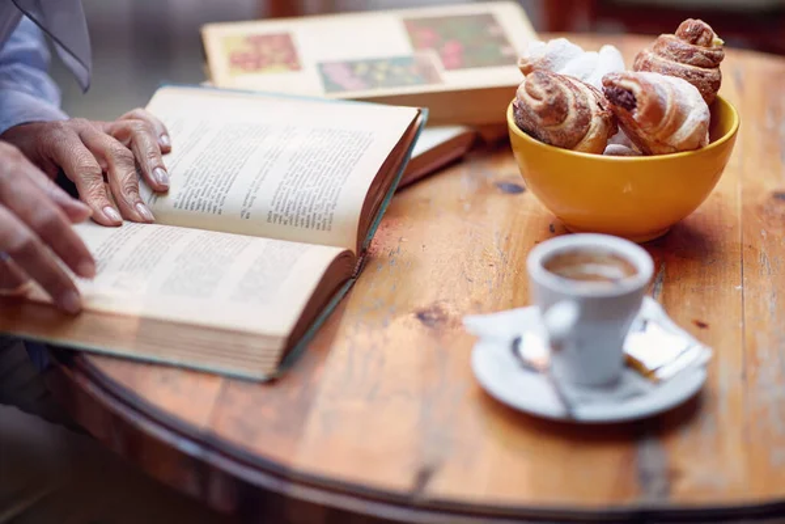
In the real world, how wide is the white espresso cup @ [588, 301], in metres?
0.062 metres
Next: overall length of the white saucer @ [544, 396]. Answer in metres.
0.125 metres
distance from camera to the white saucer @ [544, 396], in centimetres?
77.5 centimetres
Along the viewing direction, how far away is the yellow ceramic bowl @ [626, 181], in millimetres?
906 millimetres
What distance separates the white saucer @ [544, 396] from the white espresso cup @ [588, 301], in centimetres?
6.2 centimetres
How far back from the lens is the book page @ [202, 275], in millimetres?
861 millimetres
